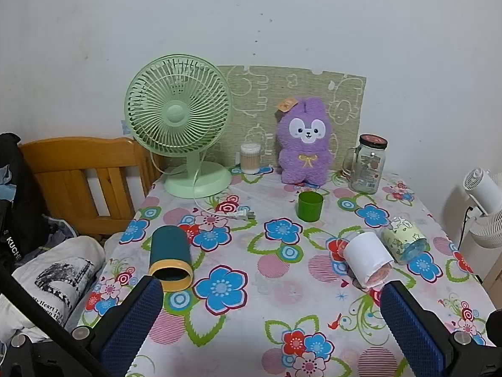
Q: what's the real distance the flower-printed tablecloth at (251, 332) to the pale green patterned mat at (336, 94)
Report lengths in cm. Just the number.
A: 60.8
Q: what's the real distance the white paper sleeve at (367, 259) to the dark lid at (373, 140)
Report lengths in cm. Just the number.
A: 33.8
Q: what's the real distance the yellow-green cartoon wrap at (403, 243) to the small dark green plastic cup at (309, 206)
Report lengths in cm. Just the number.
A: 19.9
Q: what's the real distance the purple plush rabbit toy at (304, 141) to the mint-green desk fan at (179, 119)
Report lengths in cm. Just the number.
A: 30.4
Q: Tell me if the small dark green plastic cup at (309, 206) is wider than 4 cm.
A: yes
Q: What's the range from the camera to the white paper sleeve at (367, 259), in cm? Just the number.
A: 36.9
